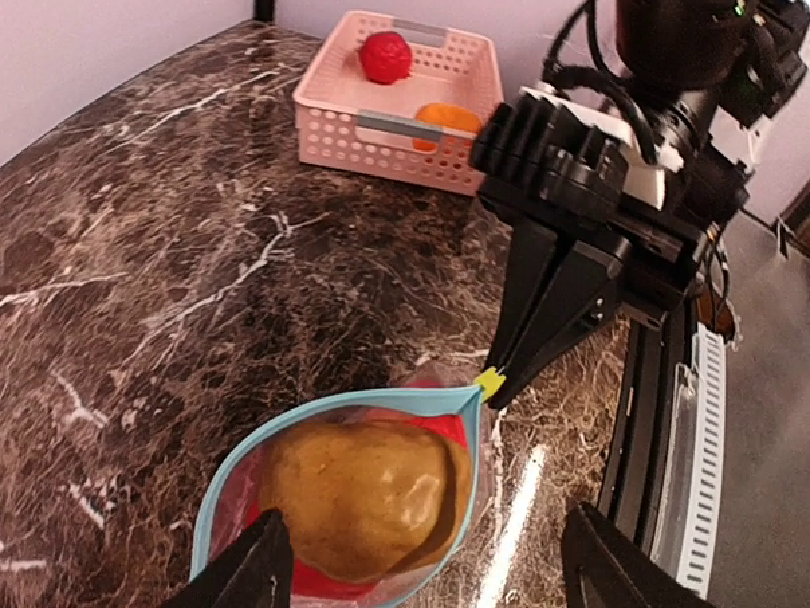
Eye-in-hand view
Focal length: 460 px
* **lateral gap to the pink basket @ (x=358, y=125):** Left by 59 mm.
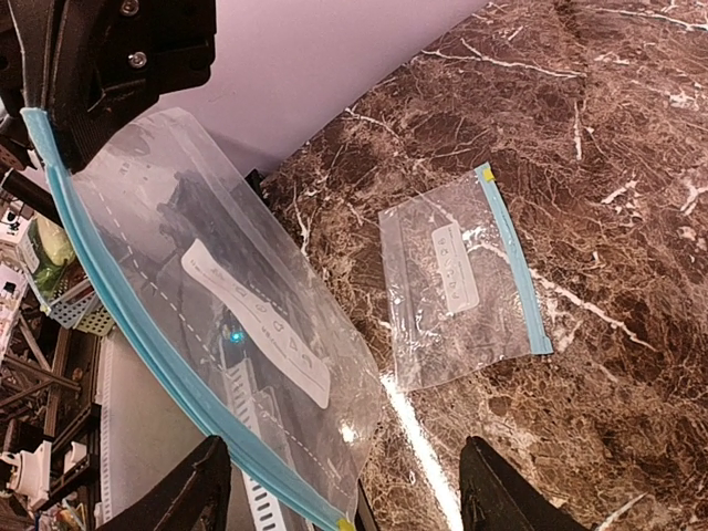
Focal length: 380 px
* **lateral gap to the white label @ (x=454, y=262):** Right by 96 mm.
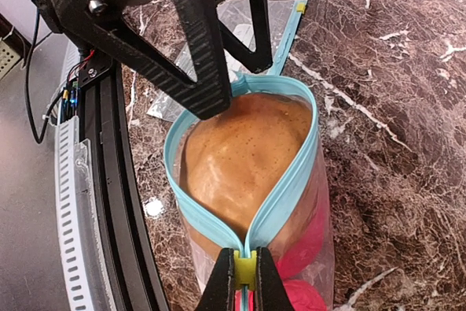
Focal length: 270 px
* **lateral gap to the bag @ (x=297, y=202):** Right by 20 mm.
